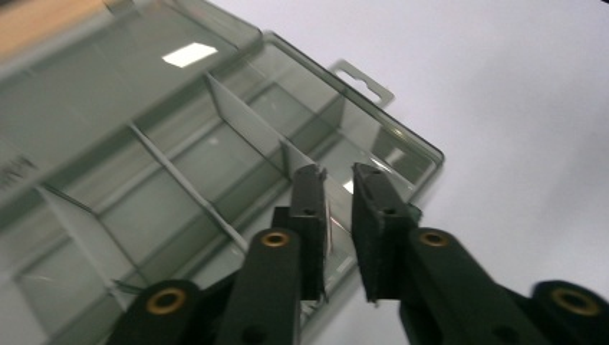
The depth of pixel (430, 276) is 2.3 inches.
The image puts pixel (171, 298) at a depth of 2.4 inches.
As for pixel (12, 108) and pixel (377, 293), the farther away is pixel (12, 108).
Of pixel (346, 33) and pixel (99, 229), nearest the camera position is pixel (99, 229).
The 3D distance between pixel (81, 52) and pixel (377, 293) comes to 10.4 inches.
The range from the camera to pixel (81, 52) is 8.9 inches.
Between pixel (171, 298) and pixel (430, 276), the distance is 2.0 inches.
